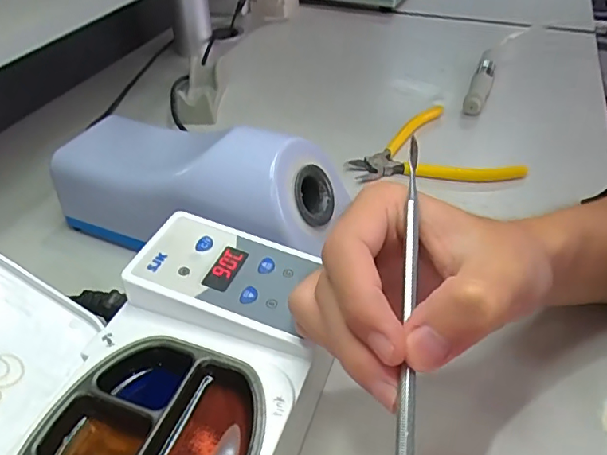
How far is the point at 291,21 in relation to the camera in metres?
0.821

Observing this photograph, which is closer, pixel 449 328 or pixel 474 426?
pixel 449 328

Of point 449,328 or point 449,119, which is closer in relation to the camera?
point 449,328

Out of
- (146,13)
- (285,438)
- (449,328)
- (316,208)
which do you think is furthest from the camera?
(146,13)

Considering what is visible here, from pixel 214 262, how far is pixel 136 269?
0.041 meters

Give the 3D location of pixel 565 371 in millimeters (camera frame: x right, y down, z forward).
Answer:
(152, 83, 292)

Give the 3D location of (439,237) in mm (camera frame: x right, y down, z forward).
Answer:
(54, 4, 202)

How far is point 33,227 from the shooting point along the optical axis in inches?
15.90

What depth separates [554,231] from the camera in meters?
0.245

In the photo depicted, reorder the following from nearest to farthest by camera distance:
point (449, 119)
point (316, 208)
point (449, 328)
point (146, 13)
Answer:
point (449, 328)
point (316, 208)
point (449, 119)
point (146, 13)

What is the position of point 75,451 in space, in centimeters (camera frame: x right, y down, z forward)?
(-10.2, 10.1, 22.6)

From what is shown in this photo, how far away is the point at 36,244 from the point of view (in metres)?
0.386

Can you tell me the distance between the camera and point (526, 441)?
26.3cm

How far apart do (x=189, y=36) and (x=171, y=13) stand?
0.035m

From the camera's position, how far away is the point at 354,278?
17.4 cm

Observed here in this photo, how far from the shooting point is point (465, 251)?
0.633ft

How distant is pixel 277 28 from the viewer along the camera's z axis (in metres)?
0.835

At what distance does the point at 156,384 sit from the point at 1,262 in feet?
0.372

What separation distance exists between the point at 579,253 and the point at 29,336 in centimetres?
28.3

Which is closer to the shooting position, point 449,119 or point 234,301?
point 234,301

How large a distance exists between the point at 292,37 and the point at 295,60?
0.036m

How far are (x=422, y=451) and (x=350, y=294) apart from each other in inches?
5.33

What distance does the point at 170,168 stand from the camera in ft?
1.109
